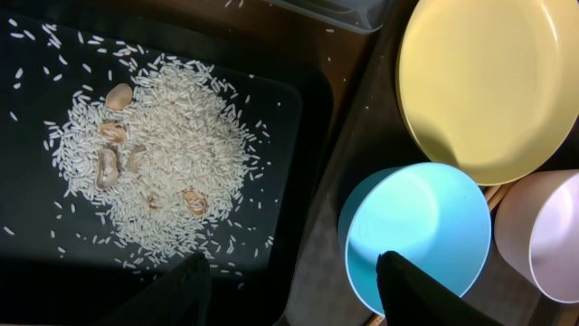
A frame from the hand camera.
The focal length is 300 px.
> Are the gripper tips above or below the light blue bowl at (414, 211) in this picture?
Below.
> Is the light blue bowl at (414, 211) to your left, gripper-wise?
Nope.
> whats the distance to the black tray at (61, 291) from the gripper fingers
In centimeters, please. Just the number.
19
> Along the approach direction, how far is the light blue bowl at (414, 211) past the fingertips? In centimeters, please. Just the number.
14
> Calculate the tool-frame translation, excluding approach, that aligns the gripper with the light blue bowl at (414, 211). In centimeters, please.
11 right and 8 down
